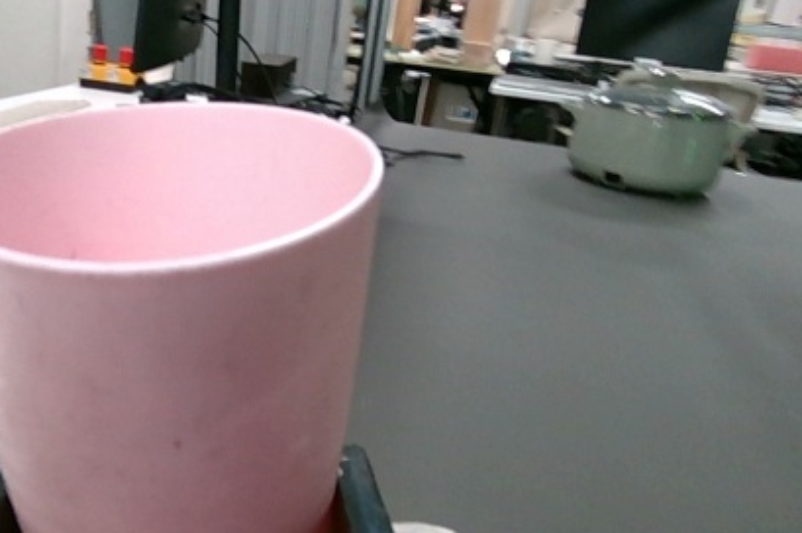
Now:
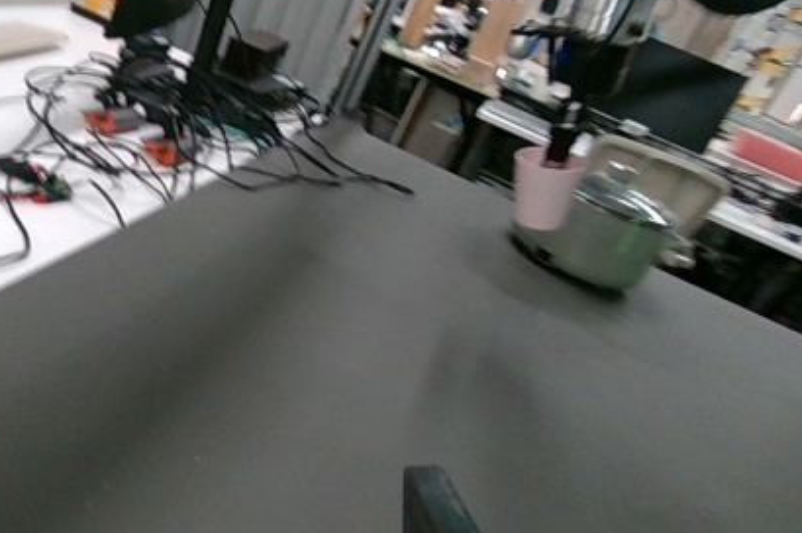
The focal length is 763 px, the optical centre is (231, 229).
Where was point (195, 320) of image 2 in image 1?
hidden
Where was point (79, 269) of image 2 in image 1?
hidden
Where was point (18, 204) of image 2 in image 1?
hidden
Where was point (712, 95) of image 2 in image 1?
[713, 14]
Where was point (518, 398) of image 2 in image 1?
[648, 295]
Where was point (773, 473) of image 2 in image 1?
out of view
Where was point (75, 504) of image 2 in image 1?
hidden
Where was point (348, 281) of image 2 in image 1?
[436, 235]
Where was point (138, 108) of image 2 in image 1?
hidden
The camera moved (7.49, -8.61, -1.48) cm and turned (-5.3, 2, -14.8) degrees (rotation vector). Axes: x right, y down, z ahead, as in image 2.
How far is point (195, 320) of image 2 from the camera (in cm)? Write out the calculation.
Same point in image 1: hidden, so can't triangulate
Depth by eye ≈ 77.4 cm
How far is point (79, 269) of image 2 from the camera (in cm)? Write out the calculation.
Same point in image 1: hidden, so can't triangulate
Depth by eye ≈ 78.6 cm
